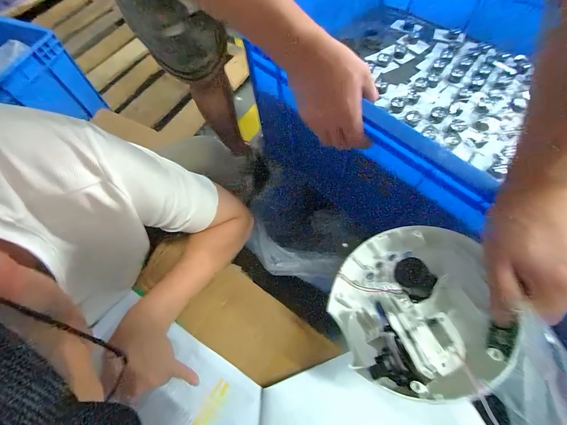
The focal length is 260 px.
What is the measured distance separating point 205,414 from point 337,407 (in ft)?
0.623

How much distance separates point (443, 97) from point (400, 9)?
0.918 ft

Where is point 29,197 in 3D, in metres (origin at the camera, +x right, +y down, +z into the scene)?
(-0.243, -0.014, 0.252)

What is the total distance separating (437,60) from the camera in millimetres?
453

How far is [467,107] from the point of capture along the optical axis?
397 millimetres

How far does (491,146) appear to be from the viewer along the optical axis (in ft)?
1.185

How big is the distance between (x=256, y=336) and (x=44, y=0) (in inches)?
81.50

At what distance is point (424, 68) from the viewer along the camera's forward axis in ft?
1.511

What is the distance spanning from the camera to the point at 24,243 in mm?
259

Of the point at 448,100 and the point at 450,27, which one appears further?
the point at 450,27

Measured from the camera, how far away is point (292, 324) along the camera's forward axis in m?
0.426

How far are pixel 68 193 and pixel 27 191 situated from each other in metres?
0.031

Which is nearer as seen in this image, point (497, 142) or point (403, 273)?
point (403, 273)

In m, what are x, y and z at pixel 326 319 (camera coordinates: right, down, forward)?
(0.069, 0.172, 0.423)

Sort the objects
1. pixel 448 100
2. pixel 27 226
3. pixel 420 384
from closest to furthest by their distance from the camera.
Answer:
pixel 420 384
pixel 27 226
pixel 448 100

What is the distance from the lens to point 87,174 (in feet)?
0.868

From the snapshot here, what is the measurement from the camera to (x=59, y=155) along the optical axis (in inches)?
9.88

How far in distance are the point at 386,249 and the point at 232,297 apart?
0.270m

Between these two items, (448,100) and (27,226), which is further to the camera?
(448,100)

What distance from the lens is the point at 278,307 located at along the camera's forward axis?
0.441 meters

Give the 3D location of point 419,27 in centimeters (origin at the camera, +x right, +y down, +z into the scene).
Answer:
(26.4, -36.1, 51.3)

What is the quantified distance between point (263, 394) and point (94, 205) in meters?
0.337

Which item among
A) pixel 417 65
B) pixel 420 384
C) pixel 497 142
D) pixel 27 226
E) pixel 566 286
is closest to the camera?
pixel 566 286
